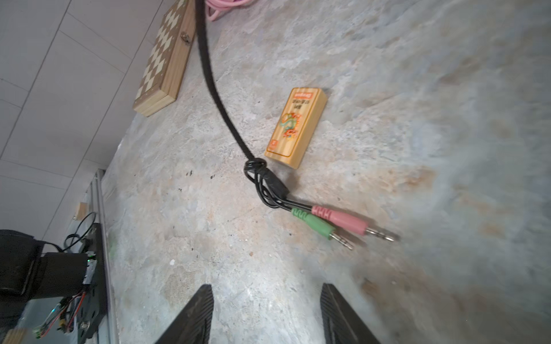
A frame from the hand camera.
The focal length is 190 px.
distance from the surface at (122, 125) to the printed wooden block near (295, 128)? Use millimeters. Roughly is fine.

roughly 572 millimeters

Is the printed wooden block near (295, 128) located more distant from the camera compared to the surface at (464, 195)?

yes

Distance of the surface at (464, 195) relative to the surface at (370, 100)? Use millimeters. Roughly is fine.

roughly 77 millimeters

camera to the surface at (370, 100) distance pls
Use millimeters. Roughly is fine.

roughly 137 millimeters

